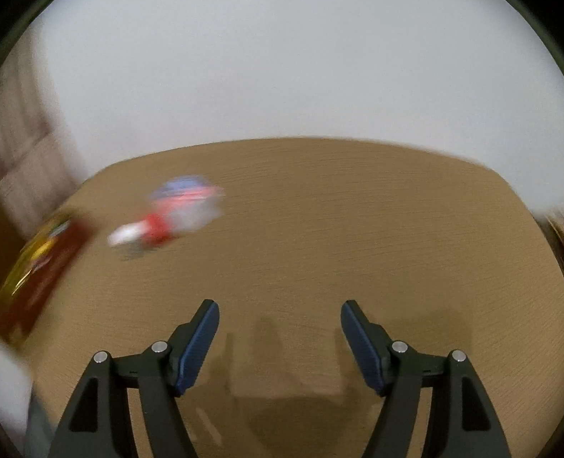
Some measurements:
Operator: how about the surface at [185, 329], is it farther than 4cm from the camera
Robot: yes
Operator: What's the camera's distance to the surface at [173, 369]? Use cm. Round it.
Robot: ~6cm
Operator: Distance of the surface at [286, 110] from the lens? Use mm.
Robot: ~426mm
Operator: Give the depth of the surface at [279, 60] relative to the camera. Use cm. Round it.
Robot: ~34cm
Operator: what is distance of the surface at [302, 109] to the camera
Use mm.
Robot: ~415mm
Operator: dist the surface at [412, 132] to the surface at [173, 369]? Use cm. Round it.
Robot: ~52cm
